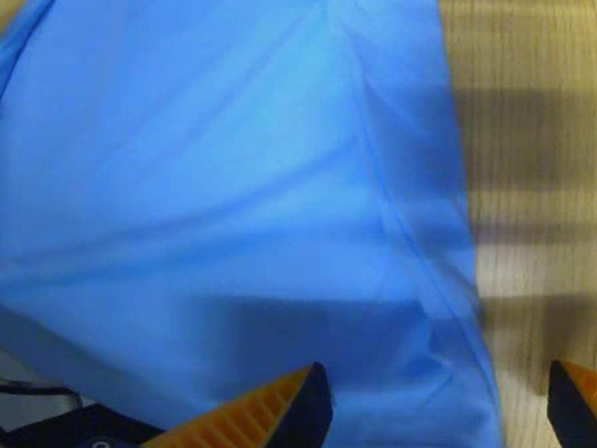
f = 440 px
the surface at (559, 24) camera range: 12.8 centimeters
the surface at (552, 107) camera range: 12.8 centimeters
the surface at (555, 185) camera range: 12.7 centimeters
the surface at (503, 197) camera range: 13.3 centimeters
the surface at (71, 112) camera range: 19.8 centimeters
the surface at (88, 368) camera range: 19.0 centimeters
